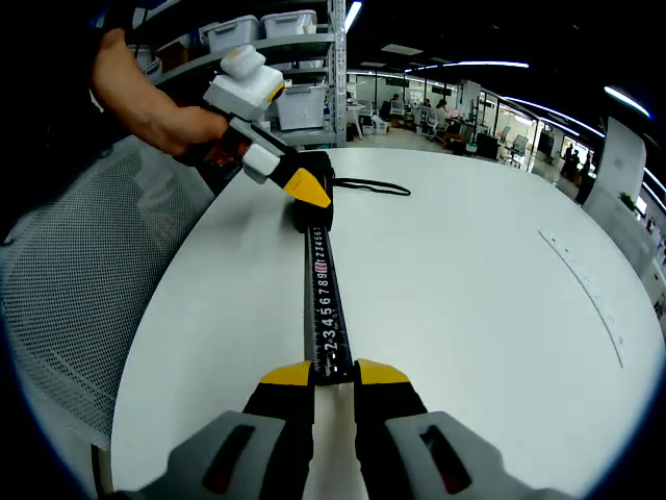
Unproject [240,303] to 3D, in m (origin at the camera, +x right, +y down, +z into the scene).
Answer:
(-0.086, 0.041, 0.180)

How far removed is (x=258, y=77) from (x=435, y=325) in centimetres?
28.5

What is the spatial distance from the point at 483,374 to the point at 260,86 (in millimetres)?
321

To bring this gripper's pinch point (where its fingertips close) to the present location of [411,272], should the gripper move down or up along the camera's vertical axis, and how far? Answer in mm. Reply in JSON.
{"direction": "up", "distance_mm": 48}

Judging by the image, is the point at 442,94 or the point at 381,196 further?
the point at 442,94

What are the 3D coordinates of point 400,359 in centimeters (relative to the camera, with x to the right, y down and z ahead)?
(4.5, 7.2, 14.0)

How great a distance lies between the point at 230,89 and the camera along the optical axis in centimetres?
14.8

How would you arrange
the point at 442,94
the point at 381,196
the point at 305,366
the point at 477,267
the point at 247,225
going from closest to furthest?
the point at 305,366 → the point at 477,267 → the point at 247,225 → the point at 381,196 → the point at 442,94

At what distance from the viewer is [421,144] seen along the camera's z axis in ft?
12.468

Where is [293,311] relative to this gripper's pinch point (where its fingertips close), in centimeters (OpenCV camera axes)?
(-3.9, -1.8, 4.9)

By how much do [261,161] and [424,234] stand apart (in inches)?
7.83

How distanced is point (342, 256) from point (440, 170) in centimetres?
39.2

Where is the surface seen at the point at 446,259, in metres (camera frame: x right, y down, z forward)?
(0.119, 0.002, 0.218)

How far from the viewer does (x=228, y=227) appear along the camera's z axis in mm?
275

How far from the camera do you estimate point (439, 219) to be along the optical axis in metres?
0.281

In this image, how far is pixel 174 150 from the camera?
170mm

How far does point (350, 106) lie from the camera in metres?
3.284

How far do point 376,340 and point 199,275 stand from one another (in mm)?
192

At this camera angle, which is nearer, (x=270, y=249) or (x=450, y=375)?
(x=450, y=375)

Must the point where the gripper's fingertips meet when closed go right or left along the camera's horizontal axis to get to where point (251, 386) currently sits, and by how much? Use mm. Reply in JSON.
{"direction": "left", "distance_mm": 63}

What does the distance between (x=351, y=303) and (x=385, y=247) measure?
84 mm

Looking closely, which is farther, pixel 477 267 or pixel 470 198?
pixel 470 198

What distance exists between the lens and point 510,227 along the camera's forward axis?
0.894 feet

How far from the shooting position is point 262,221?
0.283 meters

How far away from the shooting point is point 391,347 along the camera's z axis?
0.149 meters

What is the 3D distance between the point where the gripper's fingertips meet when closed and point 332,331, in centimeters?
1.9

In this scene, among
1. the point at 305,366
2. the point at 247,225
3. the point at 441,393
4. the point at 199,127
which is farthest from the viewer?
the point at 247,225
